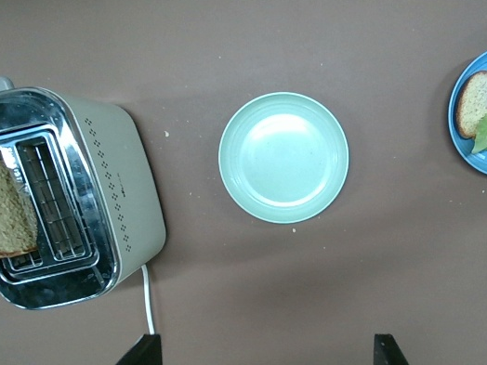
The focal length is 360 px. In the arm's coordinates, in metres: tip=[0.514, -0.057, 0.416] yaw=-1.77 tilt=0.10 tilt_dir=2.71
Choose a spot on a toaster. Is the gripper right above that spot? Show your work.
Toaster: pixel (72, 150)
Spot straight below the gripper: (291, 194)
Offset right in the image ≈ -0.234 m
Offset up in the image ≈ 0.082 m
Image right, in the arm's axes = (cos(yaw), sin(yaw)) = (cos(-1.77), sin(-1.77)) = (-0.198, -0.980)
Image up, in the arm's axes = (-sin(yaw), cos(yaw)) = (0.980, -0.198)
Move = offset right * image right + offset up * image up = -0.234 * (-0.198, -0.980) + 0.082 * (0.980, -0.198) = (0.127, 0.213) m
Target = tip + move = (0.514, -0.057) + (0.127, 0.213) = (0.641, 0.156) m
Length of the move = sqrt(0.127^2 + 0.213^2) = 0.248 m
Lined up (within 0.02 m)? 0.248 >= 0.02, so no
